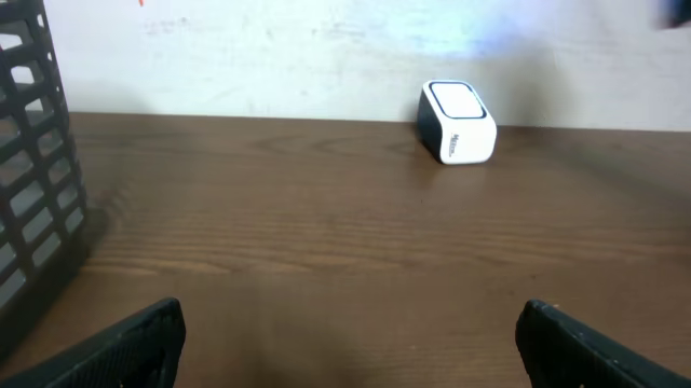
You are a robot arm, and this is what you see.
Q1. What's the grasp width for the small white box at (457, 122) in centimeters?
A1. 12 cm

